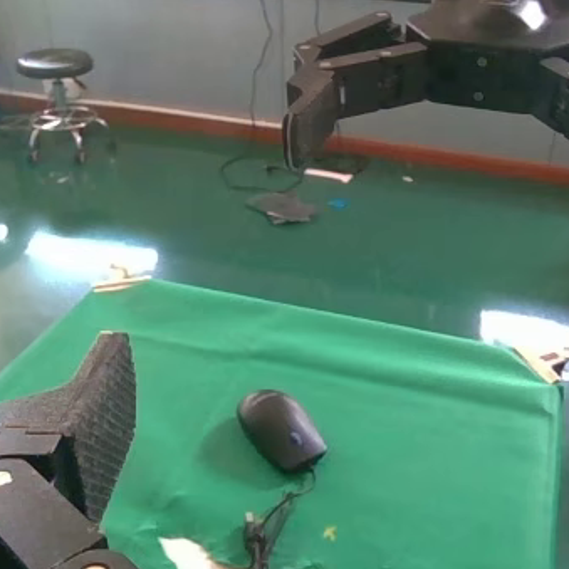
**How long do you think the mouse @ 277,423 is in cm?**
8.8cm

**For the mouse @ 277,423, is its width over 14cm?**
No

